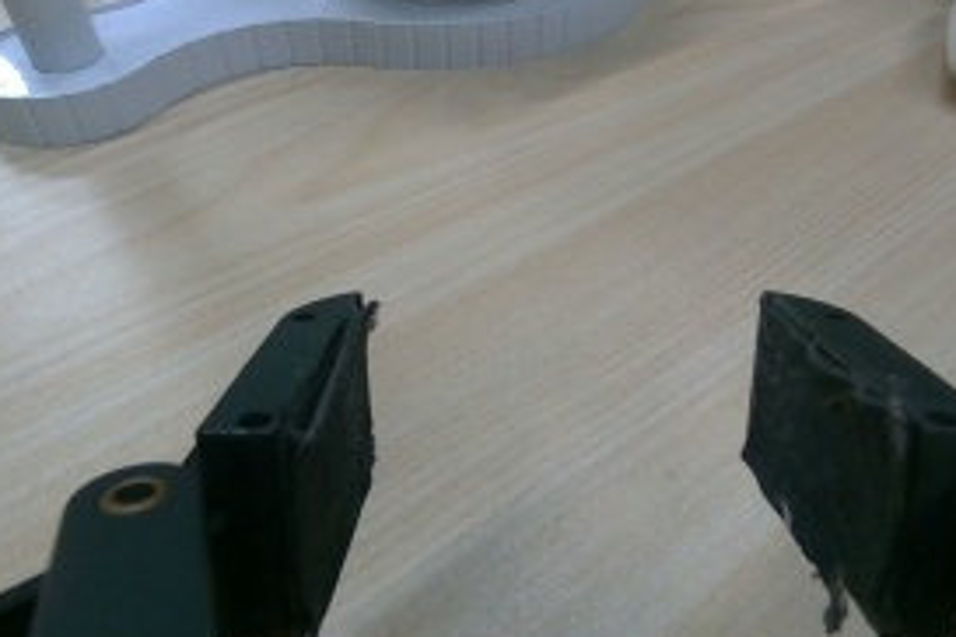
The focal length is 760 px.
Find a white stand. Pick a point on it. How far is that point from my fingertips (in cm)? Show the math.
Where the fingertips would meet: pixel (565, 344), depth ≈ 11.4 cm
White stand: pixel (274, 5), depth ≈ 24.5 cm
Ahead = object depth - fingertip depth = 24.5 - 11.4 = 13.1 cm
Right of the fingertips ≈ -8.3 cm
Down from the fingertips ≈ -10.1 cm
Total distance = √(ahead² + right² + down²) = √(13.1² + (-8.3)² + (-10.1)²) = 18.5 cm
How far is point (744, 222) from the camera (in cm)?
19.4
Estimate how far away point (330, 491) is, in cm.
8.2
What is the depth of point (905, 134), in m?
0.223
